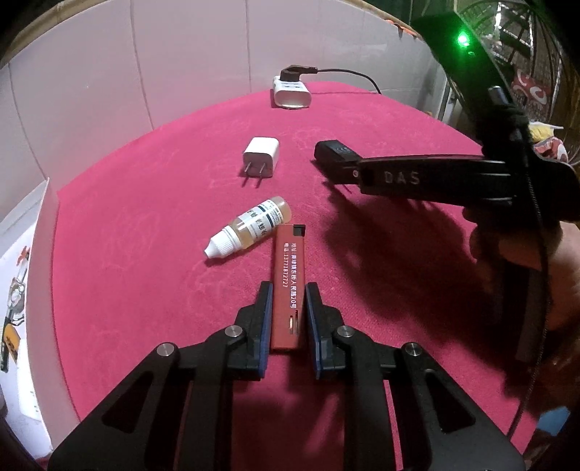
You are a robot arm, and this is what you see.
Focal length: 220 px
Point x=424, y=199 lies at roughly 8 cm from the camera.
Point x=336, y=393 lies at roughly 9 cm from the camera.
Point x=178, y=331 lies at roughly 11 cm from the camera.
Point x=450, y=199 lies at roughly 7 cm from the camera.
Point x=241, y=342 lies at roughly 7 cm from the camera.
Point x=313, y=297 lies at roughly 10 cm from the camera.
